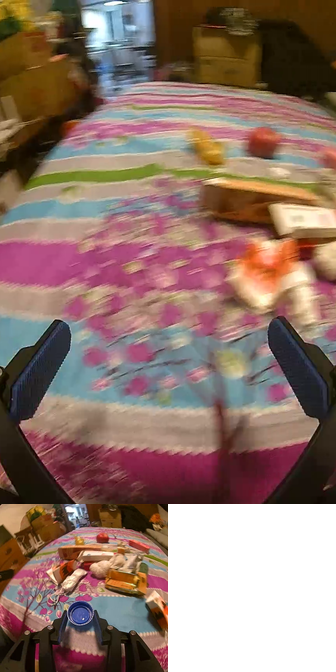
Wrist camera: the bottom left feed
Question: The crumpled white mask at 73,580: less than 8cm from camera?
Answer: No.

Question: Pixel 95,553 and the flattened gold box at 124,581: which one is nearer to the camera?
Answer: The flattened gold box at 124,581.

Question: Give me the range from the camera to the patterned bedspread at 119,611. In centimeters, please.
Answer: 13.4cm.

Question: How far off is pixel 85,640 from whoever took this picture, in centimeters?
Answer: 10.7cm.

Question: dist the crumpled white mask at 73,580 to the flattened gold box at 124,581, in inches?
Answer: 4.8in.

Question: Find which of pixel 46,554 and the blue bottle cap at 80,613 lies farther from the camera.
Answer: Pixel 46,554.

